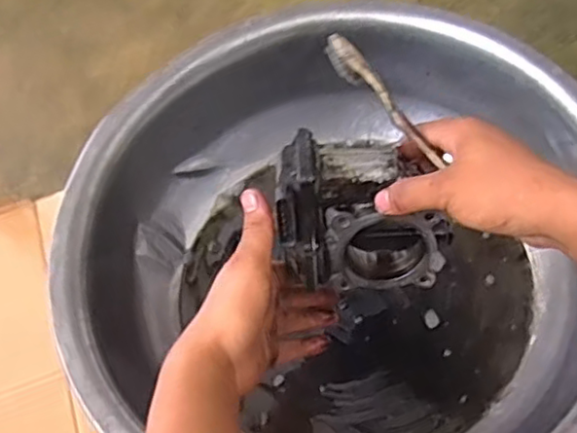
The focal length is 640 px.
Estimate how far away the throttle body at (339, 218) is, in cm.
50.2
